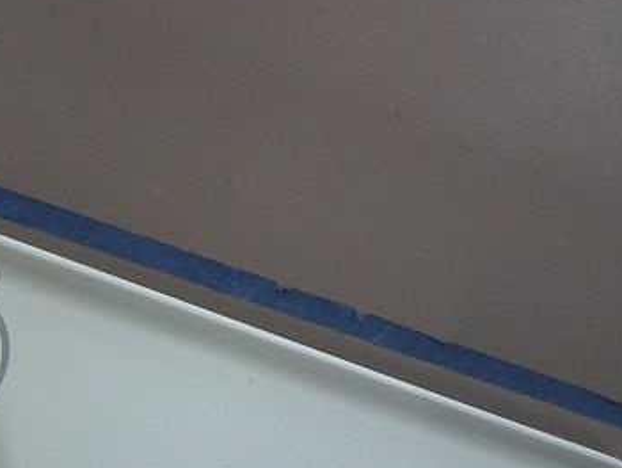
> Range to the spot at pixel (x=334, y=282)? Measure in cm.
The spot at pixel (x=334, y=282) sits about 31 cm away.
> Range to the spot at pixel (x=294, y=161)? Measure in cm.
The spot at pixel (x=294, y=161) sits about 31 cm away.
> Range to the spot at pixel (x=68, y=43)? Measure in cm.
The spot at pixel (x=68, y=43) sits about 29 cm away.
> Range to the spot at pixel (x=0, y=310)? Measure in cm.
The spot at pixel (x=0, y=310) sits about 28 cm away.
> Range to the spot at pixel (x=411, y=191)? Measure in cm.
The spot at pixel (x=411, y=191) sits about 32 cm away.
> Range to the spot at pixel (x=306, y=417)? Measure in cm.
The spot at pixel (x=306, y=417) sits about 30 cm away.
